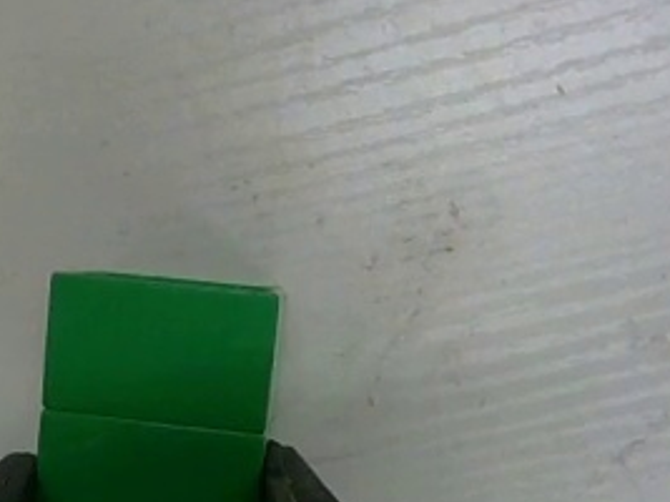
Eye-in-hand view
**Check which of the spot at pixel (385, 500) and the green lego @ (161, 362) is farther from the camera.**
the spot at pixel (385, 500)

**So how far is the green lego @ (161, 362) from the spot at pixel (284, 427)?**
4.5 cm

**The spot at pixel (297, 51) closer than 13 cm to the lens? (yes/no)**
no

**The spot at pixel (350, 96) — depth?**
17.3 cm

